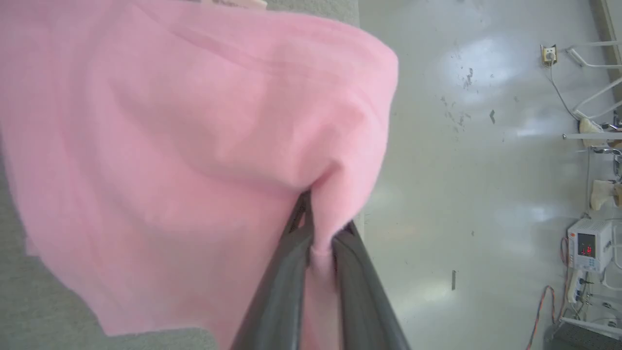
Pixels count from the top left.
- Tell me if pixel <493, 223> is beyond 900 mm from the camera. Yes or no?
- Yes.
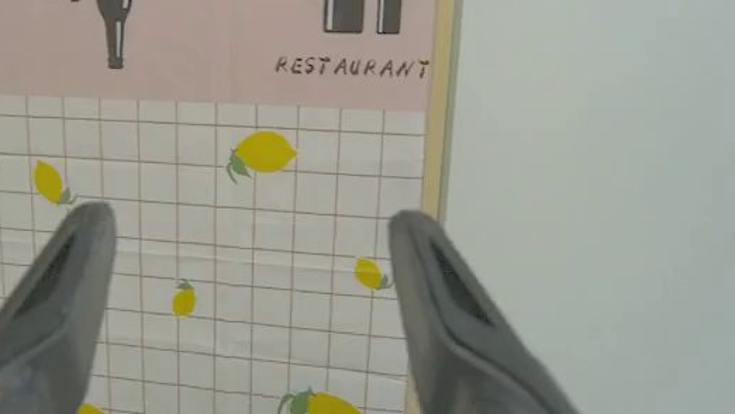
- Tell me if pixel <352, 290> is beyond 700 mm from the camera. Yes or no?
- Yes.
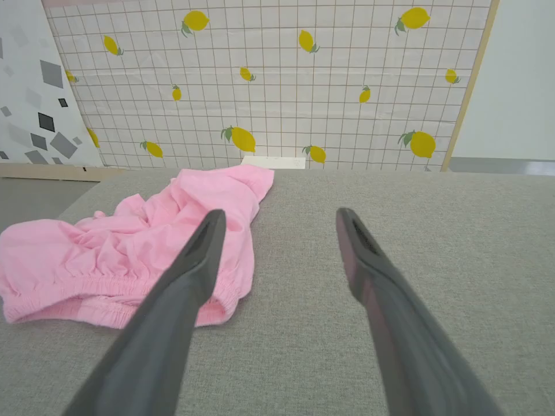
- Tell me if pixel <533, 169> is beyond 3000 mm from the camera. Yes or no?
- No.
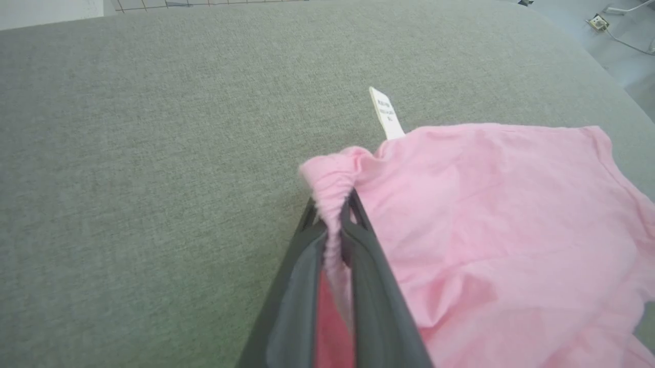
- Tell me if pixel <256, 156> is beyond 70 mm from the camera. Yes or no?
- Yes.
